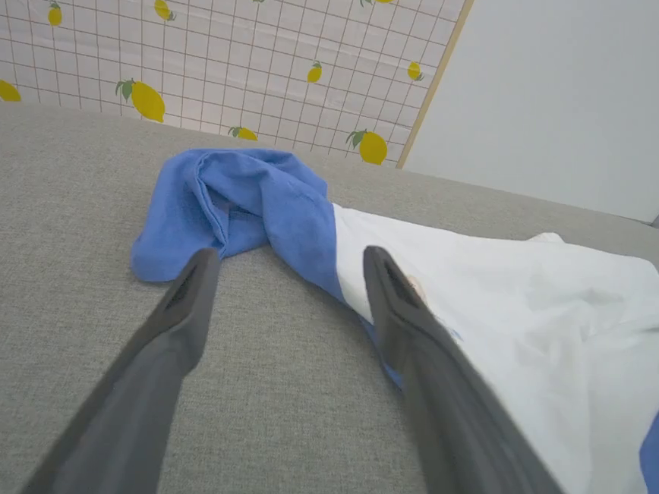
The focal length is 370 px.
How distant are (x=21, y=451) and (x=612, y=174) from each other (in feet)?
5.653

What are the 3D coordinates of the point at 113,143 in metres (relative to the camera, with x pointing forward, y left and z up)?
(0.348, 0.218, 0.105)

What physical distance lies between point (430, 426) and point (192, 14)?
936mm

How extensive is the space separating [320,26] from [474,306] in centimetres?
76.9

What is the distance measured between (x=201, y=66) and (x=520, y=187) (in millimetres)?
1122

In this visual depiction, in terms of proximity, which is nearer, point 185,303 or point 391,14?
point 185,303

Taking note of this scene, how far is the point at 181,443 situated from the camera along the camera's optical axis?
0.549 feet

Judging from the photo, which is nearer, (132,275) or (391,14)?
(132,275)

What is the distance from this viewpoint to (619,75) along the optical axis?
46.59 inches

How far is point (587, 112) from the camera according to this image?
4.078ft

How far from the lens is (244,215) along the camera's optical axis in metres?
0.275

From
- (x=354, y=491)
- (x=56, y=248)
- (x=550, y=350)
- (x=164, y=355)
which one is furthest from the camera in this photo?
(x=550, y=350)

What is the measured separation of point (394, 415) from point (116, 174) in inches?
11.26

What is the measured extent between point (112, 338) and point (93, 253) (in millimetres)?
69

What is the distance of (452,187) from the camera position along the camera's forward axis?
1.652 feet

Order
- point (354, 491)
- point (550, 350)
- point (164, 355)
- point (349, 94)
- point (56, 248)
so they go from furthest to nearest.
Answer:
1. point (349, 94)
2. point (550, 350)
3. point (56, 248)
4. point (354, 491)
5. point (164, 355)

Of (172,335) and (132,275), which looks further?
(132,275)

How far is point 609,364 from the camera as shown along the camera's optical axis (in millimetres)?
273

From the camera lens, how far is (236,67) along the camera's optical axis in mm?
845

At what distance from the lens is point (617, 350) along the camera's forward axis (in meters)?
0.285

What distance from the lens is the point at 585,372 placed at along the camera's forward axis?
0.264 metres

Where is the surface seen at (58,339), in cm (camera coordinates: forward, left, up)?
(18.1, 14.4, -5.0)

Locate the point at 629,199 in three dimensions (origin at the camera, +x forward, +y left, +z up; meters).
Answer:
(1.494, -1.106, 0.179)
